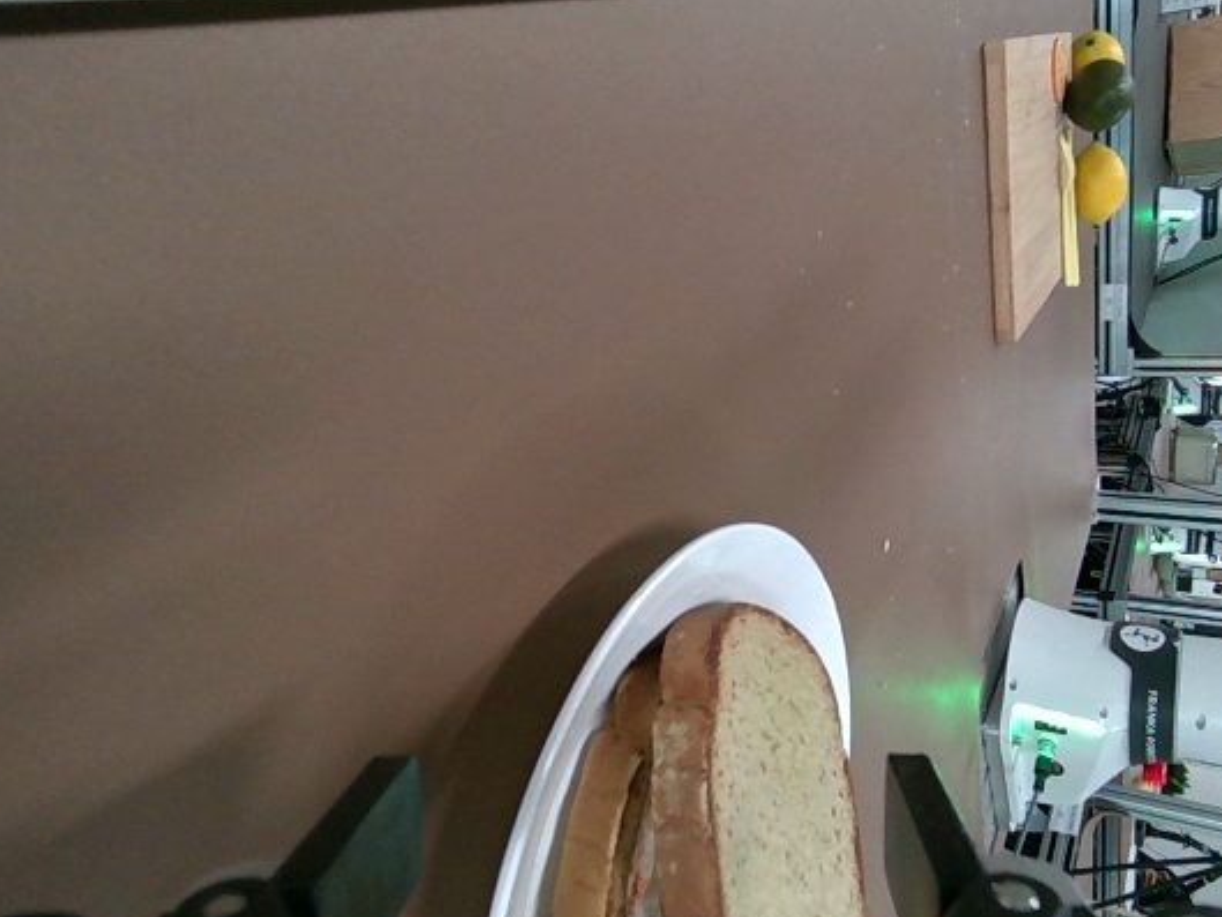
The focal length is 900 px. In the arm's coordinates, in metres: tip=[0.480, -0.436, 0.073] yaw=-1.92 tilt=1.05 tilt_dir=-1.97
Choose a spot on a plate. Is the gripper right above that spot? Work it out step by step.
Plate: pixel (654, 608)
Going straight down, the gripper lands at: (369, 701)
Error right in the image ≈ 0.080 m
Error up in the image ≈ 0.003 m
Image right, in the arm's axes = (cos(yaw), sin(yaw)) = (cos(-1.92), sin(-1.92)) = (-0.342, -0.940)
Image up, in the arm's axes = (-sin(yaw), cos(yaw)) = (0.940, -0.342)
Move = error right × image right + error up × image up = 0.080 × (-0.342, -0.940) + 0.003 × (0.940, -0.342) = (-0.025, -0.076) m
Target = tip + move = (0.480, -0.436) + (-0.025, -0.076) = (0.455, -0.512) m
Distance to move = √((-0.025)² + (-0.076)²) = 0.080 m
Lined up (within 0.02 m)? 0.080 ≥ 0.02, so no
